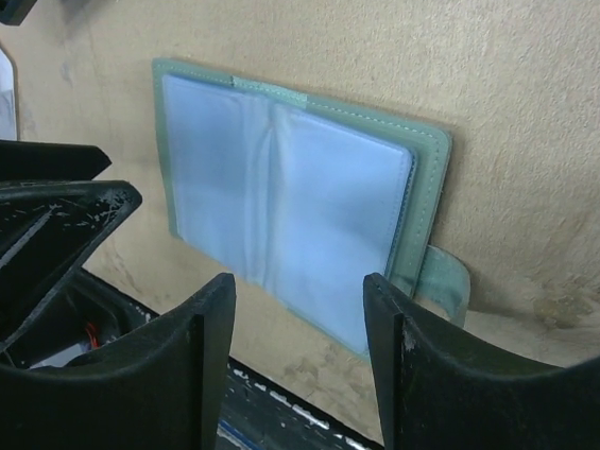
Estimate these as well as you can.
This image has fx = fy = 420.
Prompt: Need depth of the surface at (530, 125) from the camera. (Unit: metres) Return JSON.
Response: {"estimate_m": 0.117}

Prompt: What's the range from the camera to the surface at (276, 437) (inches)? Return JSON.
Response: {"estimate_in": 10.3}

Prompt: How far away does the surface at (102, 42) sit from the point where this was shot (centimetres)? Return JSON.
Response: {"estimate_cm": 25.1}

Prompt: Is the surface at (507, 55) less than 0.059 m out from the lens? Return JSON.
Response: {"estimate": false}

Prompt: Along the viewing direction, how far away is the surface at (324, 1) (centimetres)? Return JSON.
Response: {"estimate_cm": 14.7}

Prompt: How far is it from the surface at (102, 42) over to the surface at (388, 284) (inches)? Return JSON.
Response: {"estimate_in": 9.0}

